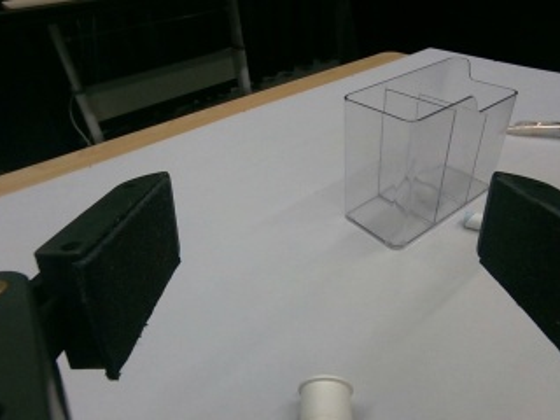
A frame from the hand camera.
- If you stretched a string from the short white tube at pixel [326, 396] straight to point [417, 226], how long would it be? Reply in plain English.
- The distance of the short white tube at pixel [326, 396] from point [417, 226] is about 152 mm.
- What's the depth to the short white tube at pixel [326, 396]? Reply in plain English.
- Relative to the camera, the short white tube at pixel [326, 396] sits at a depth of 173 mm.
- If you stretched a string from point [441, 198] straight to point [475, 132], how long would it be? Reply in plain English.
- The direct distance between point [441, 198] and point [475, 132] works out to 53 mm.
